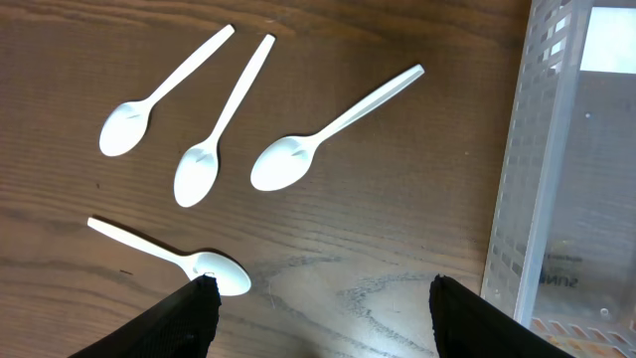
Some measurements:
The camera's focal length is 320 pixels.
**Question:** For the next grasp on the pale plastic utensil near column 211, row 264, shift left or shift right?
**Answer:** left

**Question:** how about the white handle near column 217, row 40, up or down from the gripper's centerline in the gripper cam?
**Answer:** up

**Question:** Would lining up on the white spoon near column 197, row 169 mean heading right? (Y/N)
**Answer:** N

**Question:** Give the lateral move that would center the gripper on the white handle near column 217, row 40. Answer in inches. Just the number. Use signs: + is left.
**Answer:** +3.5

